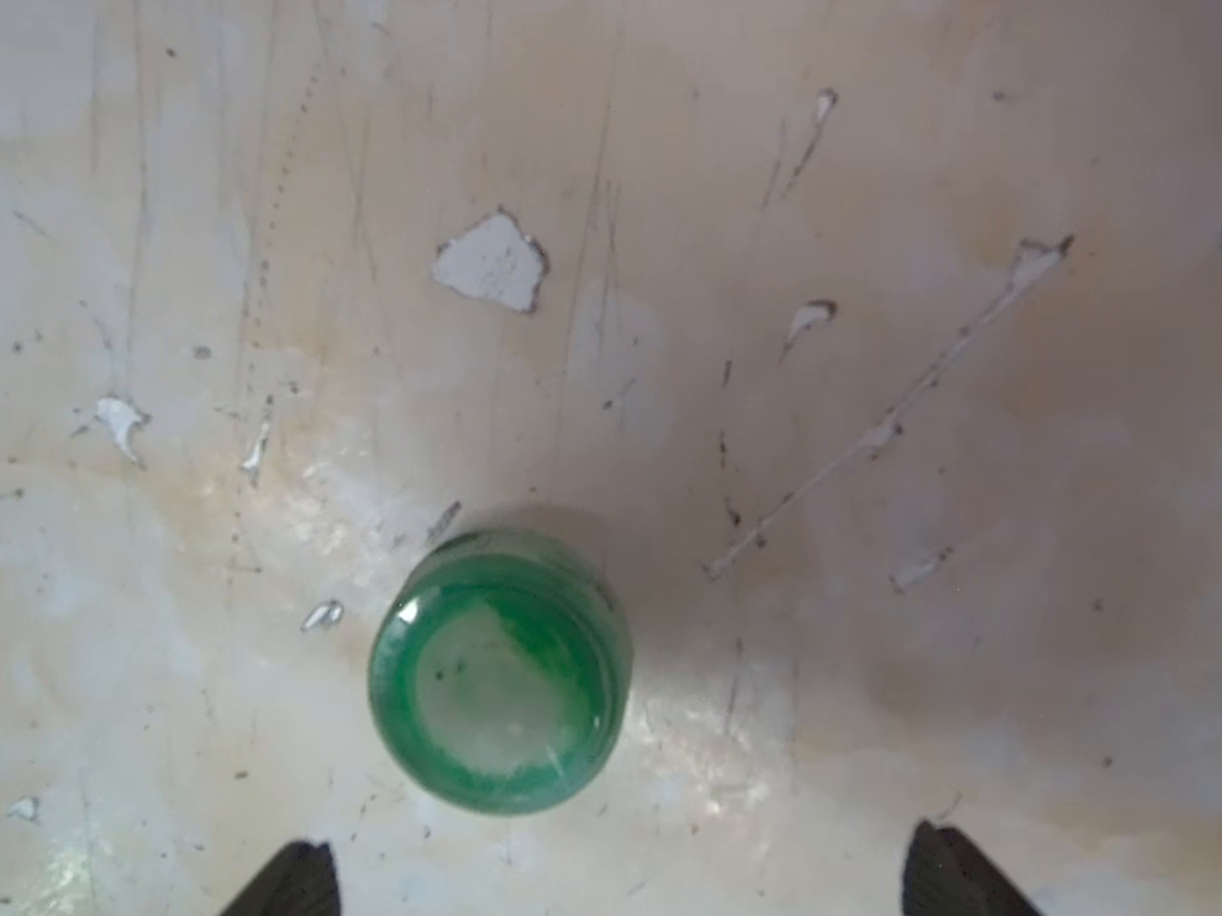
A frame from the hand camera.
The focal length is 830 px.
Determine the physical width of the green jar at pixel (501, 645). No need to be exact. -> About 0.03 metres, judging by the image.
